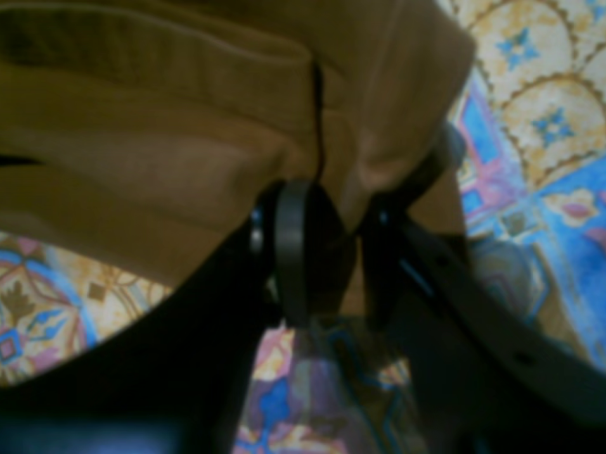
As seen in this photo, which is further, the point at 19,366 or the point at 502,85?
the point at 19,366

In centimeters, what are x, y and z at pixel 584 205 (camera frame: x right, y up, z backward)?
(9.4, 0.7, -10.9)

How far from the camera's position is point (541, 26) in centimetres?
10.7

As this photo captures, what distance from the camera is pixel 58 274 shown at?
0.155 metres

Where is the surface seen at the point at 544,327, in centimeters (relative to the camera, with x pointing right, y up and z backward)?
(8.5, -3.5, -11.5)

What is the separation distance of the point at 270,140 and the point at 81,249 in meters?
0.082

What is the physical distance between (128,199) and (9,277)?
77 millimetres

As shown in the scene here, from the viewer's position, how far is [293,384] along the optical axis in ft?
0.453

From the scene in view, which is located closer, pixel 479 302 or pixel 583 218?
pixel 479 302

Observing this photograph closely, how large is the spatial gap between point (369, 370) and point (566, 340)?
0.231 feet

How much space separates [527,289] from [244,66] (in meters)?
0.123

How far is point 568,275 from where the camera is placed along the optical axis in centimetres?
11.2

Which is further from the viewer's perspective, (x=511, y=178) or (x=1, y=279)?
(x=1, y=279)

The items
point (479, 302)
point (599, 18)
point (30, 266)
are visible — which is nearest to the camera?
point (479, 302)

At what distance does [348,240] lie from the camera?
113mm

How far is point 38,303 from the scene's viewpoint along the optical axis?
0.520ft

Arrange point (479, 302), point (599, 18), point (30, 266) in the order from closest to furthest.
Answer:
point (479, 302)
point (599, 18)
point (30, 266)

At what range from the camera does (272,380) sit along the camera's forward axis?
14.0 cm

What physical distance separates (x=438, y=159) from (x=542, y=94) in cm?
4.1

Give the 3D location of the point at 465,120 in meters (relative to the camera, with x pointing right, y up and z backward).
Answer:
(0.055, 0.036, -0.113)

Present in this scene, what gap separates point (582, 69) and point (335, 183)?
0.089m

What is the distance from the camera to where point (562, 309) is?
0.114 meters

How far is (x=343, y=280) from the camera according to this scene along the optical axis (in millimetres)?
115
